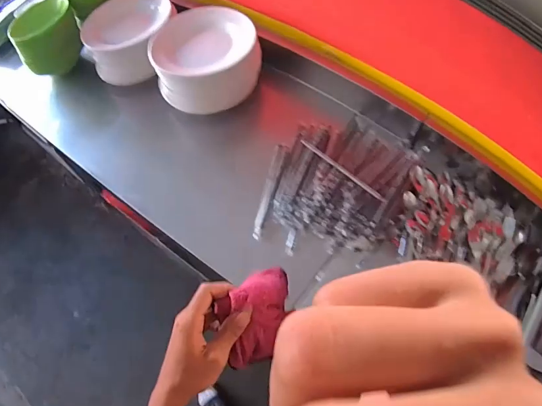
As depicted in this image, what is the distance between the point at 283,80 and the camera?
3.243 ft

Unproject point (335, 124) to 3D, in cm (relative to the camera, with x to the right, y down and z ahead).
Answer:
(13.7, -17.2, 85.7)

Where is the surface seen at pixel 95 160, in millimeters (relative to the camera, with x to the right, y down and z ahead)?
(-443, -119, 952)

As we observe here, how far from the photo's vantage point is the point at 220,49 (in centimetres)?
82.1

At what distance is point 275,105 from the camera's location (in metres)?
0.93

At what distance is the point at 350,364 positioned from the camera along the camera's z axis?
6.5cm

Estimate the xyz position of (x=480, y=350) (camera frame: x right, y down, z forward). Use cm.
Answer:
(4.2, 2.8, 6.9)

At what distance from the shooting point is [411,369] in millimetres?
66

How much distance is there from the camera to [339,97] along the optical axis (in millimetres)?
916

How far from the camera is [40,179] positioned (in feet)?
5.84

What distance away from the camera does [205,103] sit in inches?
32.52

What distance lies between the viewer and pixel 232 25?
0.84 metres
